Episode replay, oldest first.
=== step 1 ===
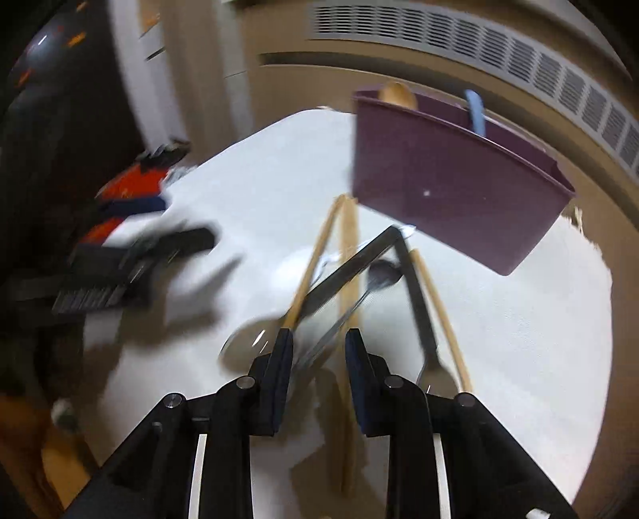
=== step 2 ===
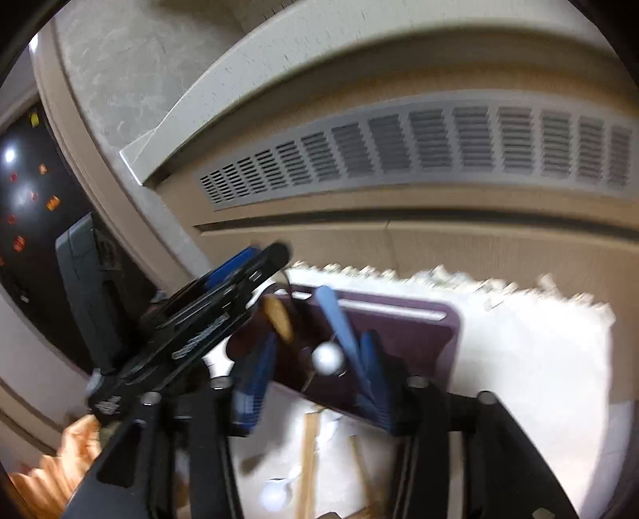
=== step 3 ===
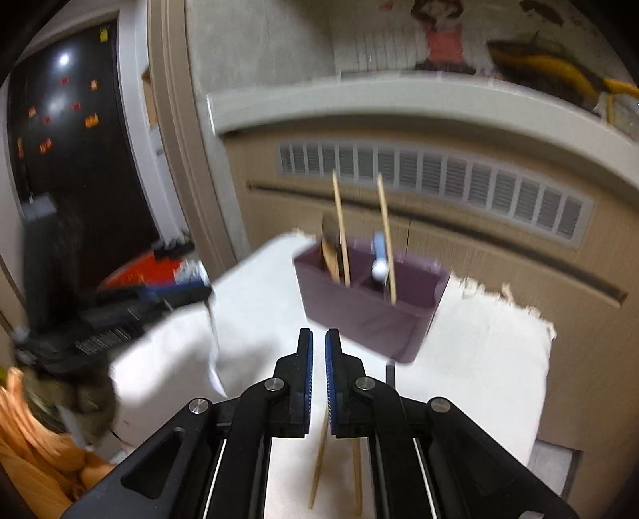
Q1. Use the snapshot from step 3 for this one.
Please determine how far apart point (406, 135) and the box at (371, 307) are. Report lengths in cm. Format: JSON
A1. {"estimate_cm": 25.5}

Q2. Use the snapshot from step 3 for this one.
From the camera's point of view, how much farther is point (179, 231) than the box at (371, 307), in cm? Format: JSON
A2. {"estimate_cm": 152.3}

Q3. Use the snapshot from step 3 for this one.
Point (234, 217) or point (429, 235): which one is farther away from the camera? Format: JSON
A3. {"estimate": "point (234, 217)"}

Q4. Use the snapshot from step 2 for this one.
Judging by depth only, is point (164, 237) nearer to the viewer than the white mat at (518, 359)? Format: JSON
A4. {"estimate": false}

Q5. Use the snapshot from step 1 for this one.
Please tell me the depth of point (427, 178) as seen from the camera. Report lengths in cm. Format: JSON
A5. {"estimate_cm": 17.0}

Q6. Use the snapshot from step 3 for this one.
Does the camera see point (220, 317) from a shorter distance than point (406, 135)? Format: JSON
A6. {"estimate": false}

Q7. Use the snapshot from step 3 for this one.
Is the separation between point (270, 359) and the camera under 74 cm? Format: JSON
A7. {"estimate": true}

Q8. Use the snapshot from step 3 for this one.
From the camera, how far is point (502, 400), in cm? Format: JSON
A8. {"estimate_cm": 21.6}

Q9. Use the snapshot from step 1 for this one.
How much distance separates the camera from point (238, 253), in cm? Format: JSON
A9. {"estimate_cm": 19.7}

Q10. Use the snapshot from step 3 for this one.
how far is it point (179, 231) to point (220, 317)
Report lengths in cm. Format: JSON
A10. {"estimate_cm": 175.7}

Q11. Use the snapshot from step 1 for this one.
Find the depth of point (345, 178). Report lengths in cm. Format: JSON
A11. {"estimate_cm": 25.3}

